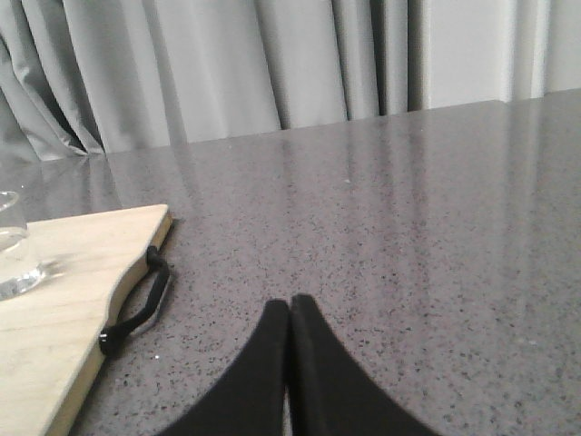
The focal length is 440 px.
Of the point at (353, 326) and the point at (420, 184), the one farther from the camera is the point at (420, 184).
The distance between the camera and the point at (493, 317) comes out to 10 in.
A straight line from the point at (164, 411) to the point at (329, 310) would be 4 in long.
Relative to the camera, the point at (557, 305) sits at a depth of 10 in.
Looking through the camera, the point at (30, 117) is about 28 in away.
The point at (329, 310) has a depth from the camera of 11 in.
